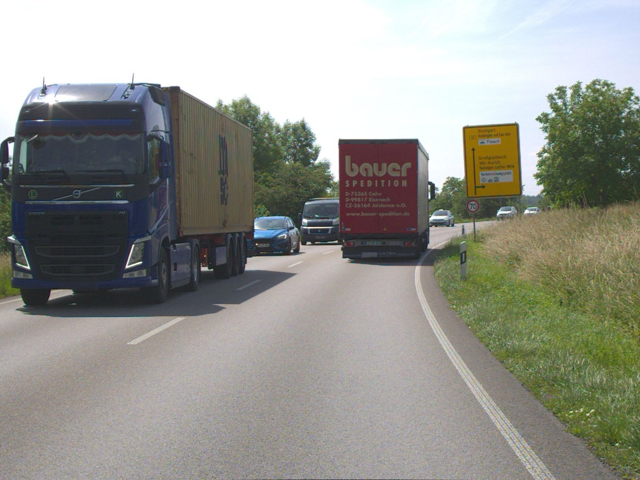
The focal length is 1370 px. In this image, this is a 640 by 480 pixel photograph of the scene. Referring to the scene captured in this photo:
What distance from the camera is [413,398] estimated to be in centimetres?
1159

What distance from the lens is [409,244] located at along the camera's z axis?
1701 inches

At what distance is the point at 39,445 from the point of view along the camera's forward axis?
9.20 m

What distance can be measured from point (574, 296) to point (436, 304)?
245cm

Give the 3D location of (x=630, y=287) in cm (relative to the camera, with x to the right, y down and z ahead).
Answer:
(464, 71, 2041)

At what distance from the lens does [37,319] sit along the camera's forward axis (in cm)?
2020

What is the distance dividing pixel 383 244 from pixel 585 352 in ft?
95.7

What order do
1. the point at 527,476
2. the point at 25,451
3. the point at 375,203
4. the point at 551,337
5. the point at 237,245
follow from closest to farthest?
the point at 527,476 → the point at 25,451 → the point at 551,337 → the point at 237,245 → the point at 375,203

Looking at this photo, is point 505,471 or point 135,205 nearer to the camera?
point 505,471

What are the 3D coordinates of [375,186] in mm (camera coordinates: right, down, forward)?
(1739, -1686, 43119)

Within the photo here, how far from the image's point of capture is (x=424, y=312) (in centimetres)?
2183

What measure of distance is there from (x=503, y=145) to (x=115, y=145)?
3745 centimetres

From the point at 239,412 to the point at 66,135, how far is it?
47.2 ft

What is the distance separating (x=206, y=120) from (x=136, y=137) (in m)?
4.80

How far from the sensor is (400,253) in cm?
4313

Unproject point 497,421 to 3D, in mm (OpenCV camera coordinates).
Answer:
(1322, 1344, 10187)

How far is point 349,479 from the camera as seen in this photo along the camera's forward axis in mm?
7953

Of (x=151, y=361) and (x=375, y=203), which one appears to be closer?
(x=151, y=361)

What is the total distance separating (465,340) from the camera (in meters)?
17.0

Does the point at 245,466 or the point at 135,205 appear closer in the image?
the point at 245,466

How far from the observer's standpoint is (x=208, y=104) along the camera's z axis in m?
28.9

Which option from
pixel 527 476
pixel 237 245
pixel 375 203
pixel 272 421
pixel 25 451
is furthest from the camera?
pixel 375 203

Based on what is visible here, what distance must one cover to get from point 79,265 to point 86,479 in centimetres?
1629
